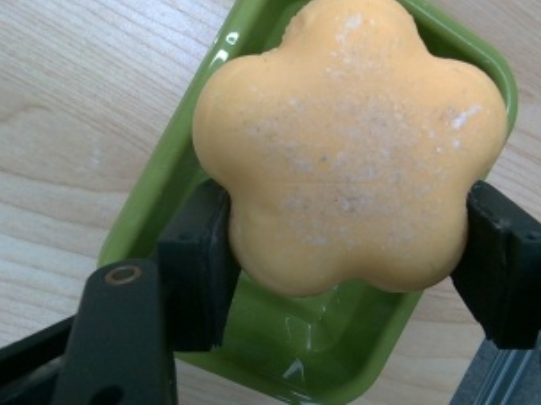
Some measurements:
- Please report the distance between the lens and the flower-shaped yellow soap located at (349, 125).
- Looks like 7.1cm.
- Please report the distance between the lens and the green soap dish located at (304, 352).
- Looks like 13.9cm.
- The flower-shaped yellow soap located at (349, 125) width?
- 5.9cm
